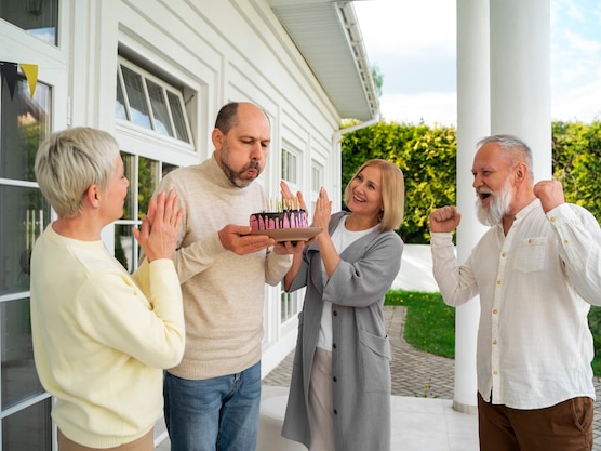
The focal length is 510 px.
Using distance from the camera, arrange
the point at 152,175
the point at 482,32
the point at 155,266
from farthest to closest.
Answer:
the point at 482,32 > the point at 152,175 > the point at 155,266

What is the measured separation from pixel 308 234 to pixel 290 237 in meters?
0.07

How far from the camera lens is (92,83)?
2.43m

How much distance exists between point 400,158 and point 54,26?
986 centimetres

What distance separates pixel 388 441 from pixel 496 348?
0.57 metres

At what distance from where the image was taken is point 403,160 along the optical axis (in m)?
11.5

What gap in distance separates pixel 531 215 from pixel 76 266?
1560 millimetres

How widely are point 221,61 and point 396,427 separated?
3.11 metres

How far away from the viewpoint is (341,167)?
11594 millimetres

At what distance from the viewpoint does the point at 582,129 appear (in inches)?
373

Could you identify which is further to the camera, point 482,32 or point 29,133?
point 482,32

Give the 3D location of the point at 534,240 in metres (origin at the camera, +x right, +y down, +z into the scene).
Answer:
(0.83, 0.05, 1.81)

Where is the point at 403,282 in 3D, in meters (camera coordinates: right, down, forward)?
(2.45, 1.36, 12.11)

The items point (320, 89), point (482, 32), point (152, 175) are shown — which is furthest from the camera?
point (320, 89)

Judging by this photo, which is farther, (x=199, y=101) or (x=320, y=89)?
(x=320, y=89)

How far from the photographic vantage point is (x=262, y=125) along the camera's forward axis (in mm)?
1792

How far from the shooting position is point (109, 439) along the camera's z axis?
47.9 inches

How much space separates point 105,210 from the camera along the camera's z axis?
1.23 meters

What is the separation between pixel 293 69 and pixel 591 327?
535cm

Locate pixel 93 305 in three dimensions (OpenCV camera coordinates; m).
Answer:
(-0.46, 0.18, 1.13)

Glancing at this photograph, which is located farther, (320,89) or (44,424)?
(320,89)

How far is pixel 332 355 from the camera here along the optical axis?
206 cm

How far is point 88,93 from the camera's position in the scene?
2.40 meters
